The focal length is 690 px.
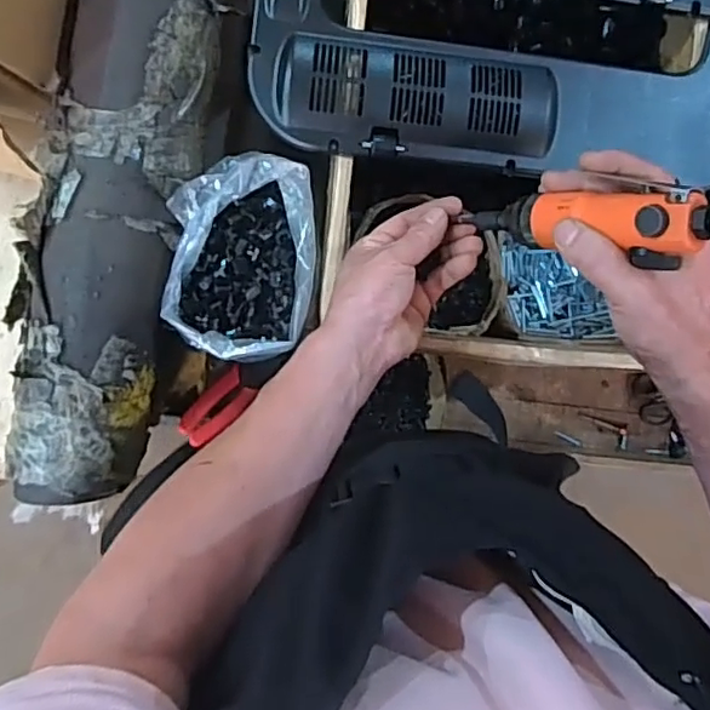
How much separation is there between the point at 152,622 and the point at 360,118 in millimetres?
400

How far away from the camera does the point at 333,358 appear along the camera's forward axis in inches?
19.96

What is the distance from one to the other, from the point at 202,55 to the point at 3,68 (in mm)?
157

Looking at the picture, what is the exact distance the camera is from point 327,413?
507 millimetres

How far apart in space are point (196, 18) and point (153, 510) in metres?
0.402

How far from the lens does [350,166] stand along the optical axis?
59.4cm

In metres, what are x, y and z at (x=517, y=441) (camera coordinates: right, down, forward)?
(0.208, 0.099, 0.876)

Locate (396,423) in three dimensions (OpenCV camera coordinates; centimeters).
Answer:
(5.2, 6.8, 80.5)

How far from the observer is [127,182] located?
58.3 centimetres

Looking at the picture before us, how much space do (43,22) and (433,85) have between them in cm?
33.5

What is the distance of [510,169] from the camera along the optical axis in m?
0.596

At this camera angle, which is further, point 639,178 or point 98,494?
point 98,494

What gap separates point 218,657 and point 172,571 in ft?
0.186

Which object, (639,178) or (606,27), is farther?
(606,27)

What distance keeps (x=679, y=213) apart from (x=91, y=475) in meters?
0.507

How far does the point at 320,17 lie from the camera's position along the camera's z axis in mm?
569

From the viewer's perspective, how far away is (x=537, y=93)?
581 millimetres

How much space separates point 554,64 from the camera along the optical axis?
58.6 cm

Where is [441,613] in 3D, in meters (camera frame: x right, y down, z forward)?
(0.044, 0.118, 0.351)

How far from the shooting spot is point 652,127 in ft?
1.959
